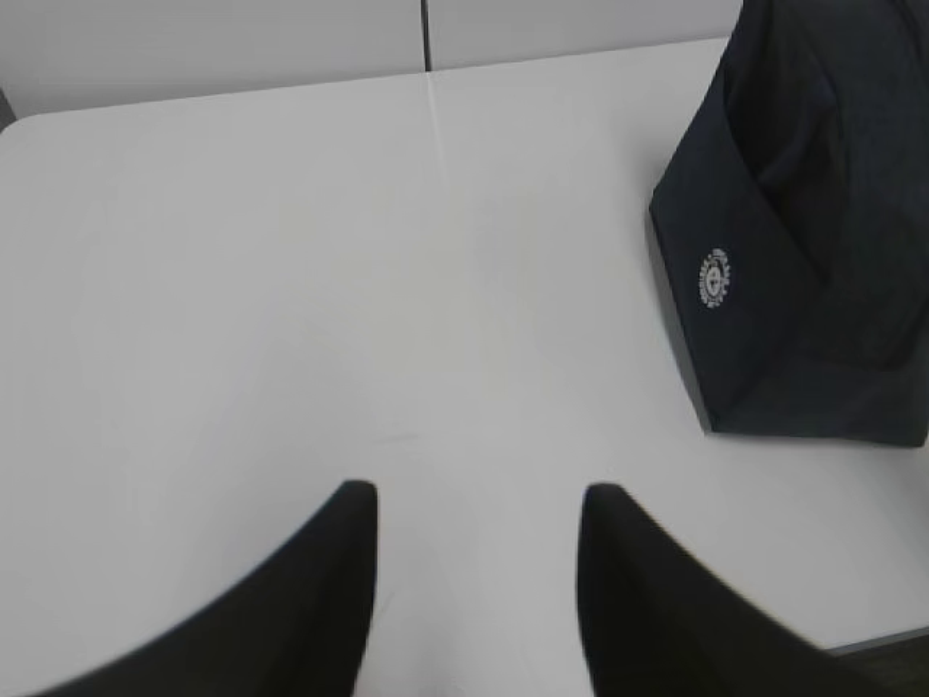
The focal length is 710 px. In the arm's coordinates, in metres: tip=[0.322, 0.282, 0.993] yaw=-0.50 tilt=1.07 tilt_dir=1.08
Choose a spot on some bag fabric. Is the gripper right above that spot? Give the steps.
Bag fabric: pixel (791, 199)
Spot straight below the gripper: below the picture
Error right in the picture ~ 0.157 m
Error up in the picture ~ 0.229 m
Picture right, in the arm's axes = (cos(yaw), sin(yaw)) = (cos(-0.50), sin(-0.50)) = (0.878, -0.479)
Picture up, in the arm's axes = (-sin(yaw), cos(yaw)) = (0.479, 0.878)
Move = error right * picture right + error up * picture up = 0.157 * (0.878, -0.479) + 0.229 * (0.479, 0.878) = (0.248, 0.126) m
Target = tip + move = (0.322, 0.282) + (0.248, 0.126) = (0.570, 0.408) m
Length of the move = sqrt(0.248**2 + 0.126**2) = 0.278 m
Lined up (within 0.02 m)? 0.278 >= 0.02, so no
